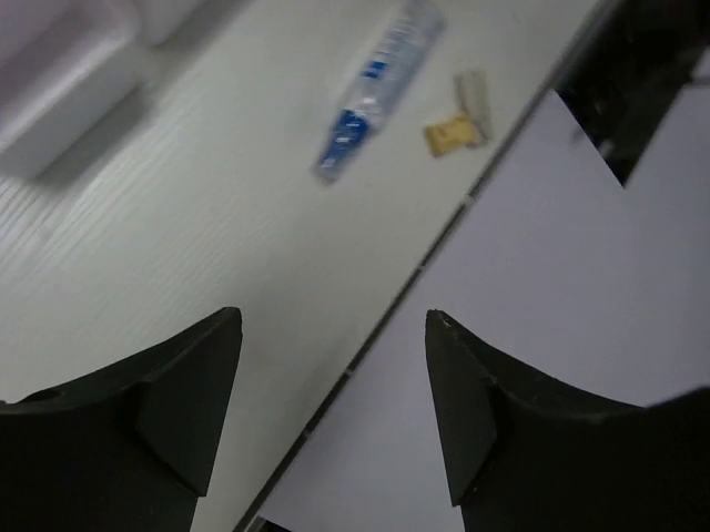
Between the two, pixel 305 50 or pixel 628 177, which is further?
pixel 628 177

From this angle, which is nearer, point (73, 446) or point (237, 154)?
point (73, 446)

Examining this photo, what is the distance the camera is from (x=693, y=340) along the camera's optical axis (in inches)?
18.74

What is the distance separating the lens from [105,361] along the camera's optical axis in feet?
0.84

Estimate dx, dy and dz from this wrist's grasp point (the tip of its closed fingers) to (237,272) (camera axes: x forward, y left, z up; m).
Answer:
(0.132, 0.065, 0.015)

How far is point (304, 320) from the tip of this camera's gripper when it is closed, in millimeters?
156

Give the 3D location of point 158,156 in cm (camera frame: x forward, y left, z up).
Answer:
(25.7, 11.2, 6.7)

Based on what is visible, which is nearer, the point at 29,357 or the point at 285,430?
the point at 29,357

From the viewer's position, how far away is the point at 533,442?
0.06m

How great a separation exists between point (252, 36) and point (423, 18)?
0.11m

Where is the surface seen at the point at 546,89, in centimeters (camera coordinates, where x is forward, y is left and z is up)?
(36.4, -16.8, 15.3)

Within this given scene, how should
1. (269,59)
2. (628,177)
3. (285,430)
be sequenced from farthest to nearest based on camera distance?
(628,177) → (285,430) → (269,59)

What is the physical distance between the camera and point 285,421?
30.5 centimetres

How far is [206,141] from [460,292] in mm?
217

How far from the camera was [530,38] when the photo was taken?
1.155ft

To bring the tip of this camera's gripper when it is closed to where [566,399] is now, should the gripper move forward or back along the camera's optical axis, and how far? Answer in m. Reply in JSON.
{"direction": "back", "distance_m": 0.077}

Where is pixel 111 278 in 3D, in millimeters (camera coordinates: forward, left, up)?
(254, 138, -5)

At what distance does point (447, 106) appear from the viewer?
1.075ft

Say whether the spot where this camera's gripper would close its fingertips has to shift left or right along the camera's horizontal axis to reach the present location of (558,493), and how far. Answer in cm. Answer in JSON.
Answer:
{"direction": "right", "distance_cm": 3.5}

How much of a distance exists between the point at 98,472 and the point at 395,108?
11.61 inches

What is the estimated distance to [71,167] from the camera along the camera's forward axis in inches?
9.48

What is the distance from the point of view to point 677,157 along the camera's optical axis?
17.05 inches

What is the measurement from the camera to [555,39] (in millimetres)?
362

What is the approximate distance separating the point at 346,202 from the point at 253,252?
7.3 cm

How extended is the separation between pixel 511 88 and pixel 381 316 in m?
0.21

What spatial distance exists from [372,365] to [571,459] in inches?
10.84

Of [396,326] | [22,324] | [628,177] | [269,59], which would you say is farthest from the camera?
[628,177]
